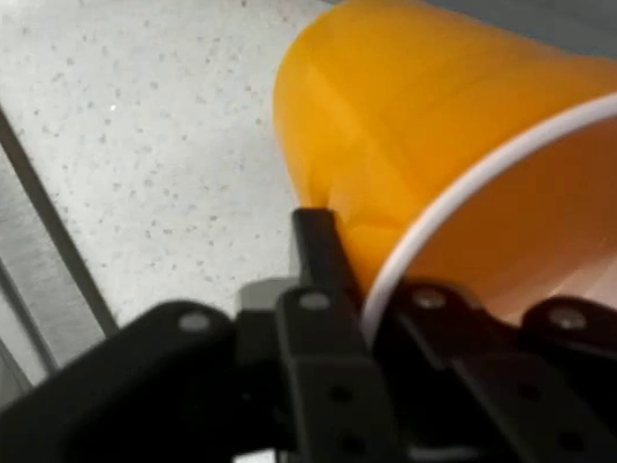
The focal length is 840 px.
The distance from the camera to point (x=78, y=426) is 3.8 inches.
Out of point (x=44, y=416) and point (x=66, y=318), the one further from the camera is point (x=66, y=318).
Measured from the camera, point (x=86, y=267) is 13.2 inches away.
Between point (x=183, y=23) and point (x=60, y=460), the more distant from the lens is point (x=183, y=23).
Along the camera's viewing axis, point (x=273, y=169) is 12.8 inches out.
